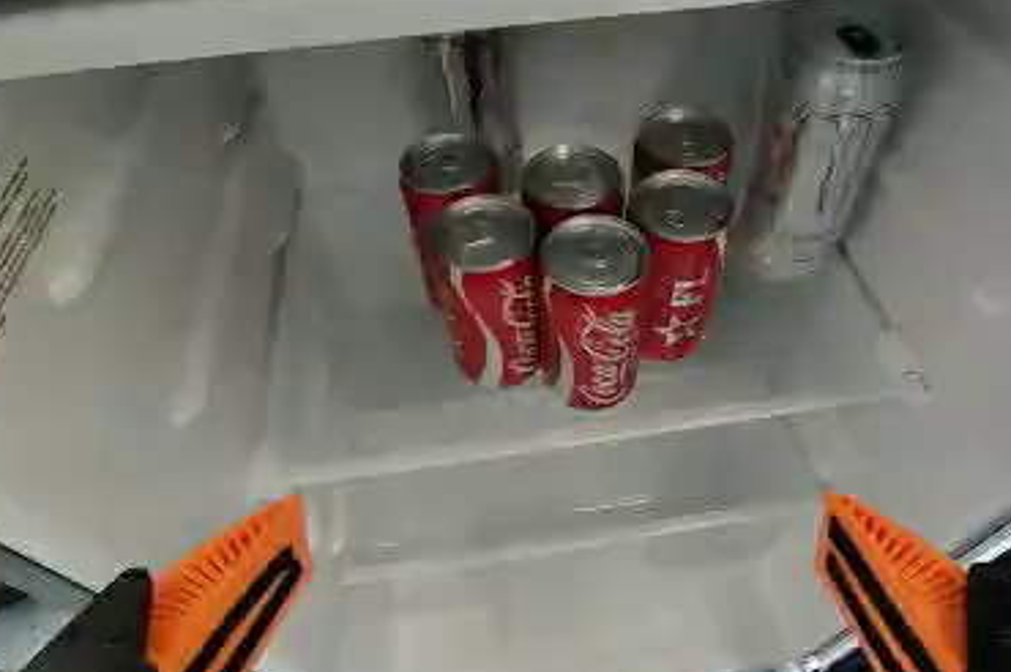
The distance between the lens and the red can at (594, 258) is 0.31 m.
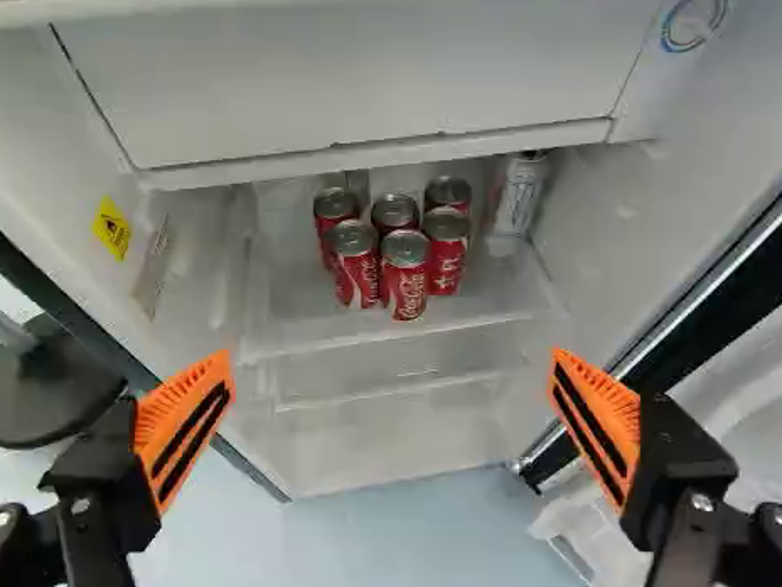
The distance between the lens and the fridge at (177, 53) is 0.20 m.
